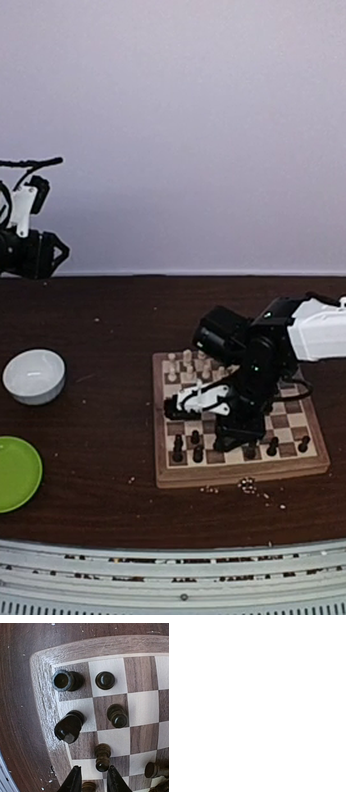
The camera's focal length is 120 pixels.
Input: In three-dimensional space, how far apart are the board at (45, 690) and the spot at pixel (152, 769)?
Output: 12.9cm
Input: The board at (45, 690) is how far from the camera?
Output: 10.5cm
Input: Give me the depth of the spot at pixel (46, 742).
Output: 11.6cm
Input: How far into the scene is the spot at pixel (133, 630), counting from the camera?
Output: 10.5cm
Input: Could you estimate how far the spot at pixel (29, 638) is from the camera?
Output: 12.1cm
